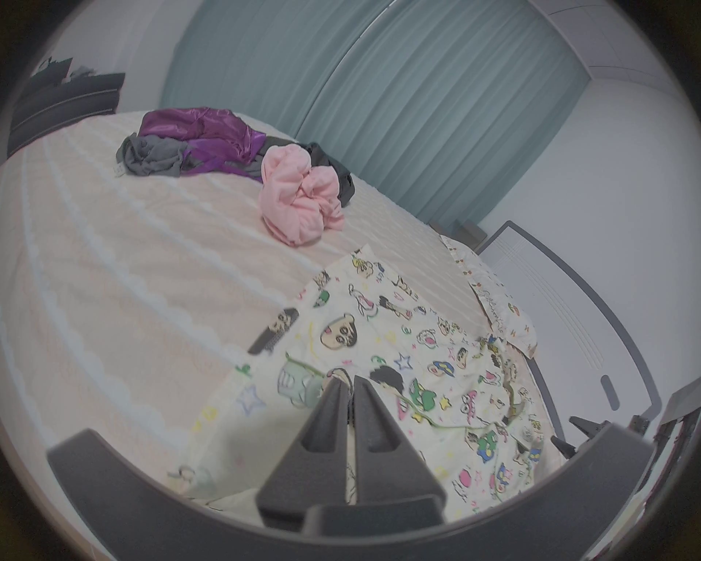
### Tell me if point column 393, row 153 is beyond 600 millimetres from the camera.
Yes.

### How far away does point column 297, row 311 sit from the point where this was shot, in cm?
19.7 centimetres.

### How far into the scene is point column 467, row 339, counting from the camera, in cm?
37.5 centimetres.

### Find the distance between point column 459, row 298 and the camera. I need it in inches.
22.1 inches.

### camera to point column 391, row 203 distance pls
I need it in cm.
103.7 centimetres.

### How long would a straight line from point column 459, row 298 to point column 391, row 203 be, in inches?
27.6 inches.

